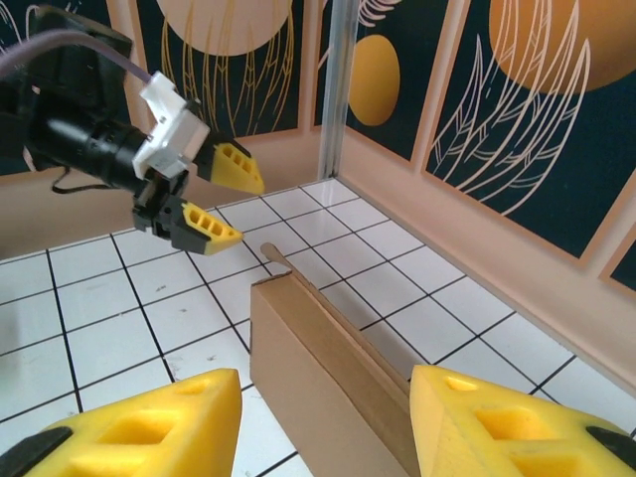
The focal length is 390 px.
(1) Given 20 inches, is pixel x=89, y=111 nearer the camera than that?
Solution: Yes.
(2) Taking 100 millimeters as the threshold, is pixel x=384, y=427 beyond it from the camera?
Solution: Yes.
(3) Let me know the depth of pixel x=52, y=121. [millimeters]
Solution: About 324 millimeters from the camera.
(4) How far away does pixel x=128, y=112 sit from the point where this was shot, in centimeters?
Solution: 67.6 centimeters from the camera.
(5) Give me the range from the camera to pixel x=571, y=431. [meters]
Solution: Roughly 0.061 meters from the viewpoint.
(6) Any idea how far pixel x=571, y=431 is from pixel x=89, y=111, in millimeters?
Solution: I get 386 millimeters.
